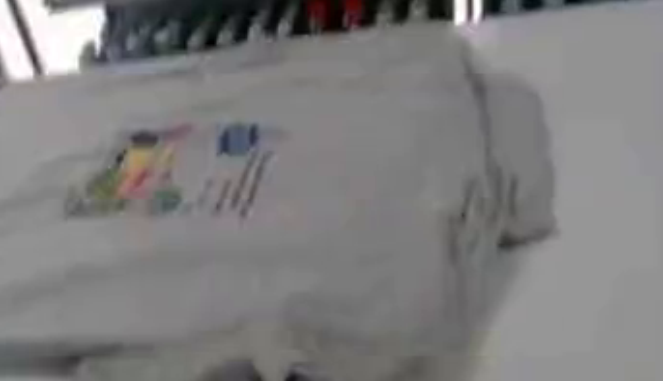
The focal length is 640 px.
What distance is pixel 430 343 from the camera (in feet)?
1.051

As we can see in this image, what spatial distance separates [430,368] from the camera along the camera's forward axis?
308 mm

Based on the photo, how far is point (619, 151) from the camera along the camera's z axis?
500mm

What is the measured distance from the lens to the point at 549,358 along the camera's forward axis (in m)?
0.319

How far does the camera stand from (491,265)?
0.384 metres

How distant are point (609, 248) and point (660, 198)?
70 mm

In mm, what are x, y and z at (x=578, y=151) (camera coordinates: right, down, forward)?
(183, -27, 508)

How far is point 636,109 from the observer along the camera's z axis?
56.0 cm

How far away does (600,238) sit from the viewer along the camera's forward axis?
40.6 cm

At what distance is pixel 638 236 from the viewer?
1.316 ft

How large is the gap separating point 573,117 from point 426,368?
13.13 inches

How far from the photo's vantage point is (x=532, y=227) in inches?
16.16

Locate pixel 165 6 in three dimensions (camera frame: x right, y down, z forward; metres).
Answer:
(-0.380, -0.413, 1.470)

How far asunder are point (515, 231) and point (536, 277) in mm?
41

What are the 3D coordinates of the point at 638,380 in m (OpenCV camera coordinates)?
(0.141, 0.088, 0.302)

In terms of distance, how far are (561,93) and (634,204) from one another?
0.201 metres

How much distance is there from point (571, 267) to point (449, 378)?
0.395 ft
